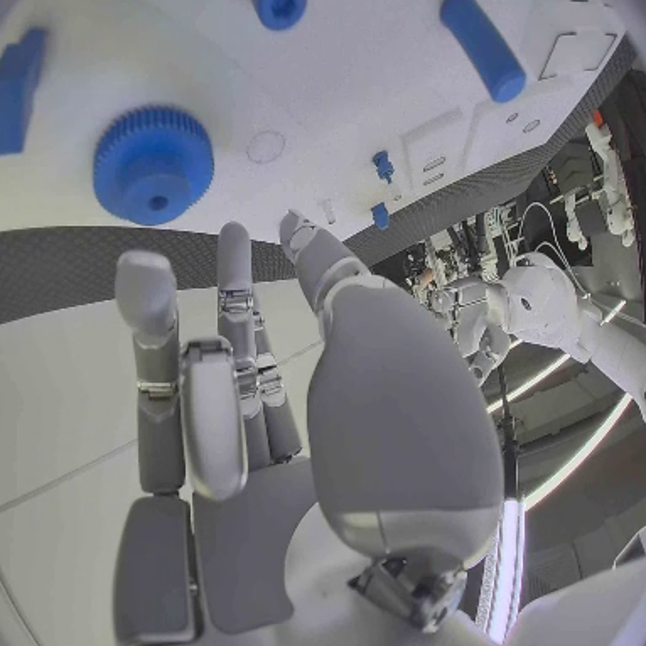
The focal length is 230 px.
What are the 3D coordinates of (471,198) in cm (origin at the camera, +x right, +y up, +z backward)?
(30.2, 20.2, -38.5)

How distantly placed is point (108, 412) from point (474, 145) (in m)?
1.453

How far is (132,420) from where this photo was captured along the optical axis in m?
0.872

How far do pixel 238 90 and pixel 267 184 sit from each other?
0.080m

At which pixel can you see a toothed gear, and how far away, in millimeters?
(154, 164), 71 millimeters

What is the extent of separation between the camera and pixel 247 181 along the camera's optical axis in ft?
0.470

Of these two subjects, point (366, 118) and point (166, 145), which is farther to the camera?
point (366, 118)

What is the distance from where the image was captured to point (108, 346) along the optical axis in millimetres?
838

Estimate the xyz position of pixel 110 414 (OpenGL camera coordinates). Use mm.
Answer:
(-1054, -363, -800)

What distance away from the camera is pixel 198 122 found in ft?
0.268

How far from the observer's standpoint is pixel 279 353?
55.92 inches

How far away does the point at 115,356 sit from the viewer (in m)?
0.855

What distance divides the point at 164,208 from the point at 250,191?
7.8cm

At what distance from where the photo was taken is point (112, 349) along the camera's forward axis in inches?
33.36

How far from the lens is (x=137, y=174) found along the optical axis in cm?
6.8

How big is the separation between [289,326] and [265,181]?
134.0 centimetres

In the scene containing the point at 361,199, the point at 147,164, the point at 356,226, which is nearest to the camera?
the point at 147,164

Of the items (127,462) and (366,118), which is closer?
(366,118)
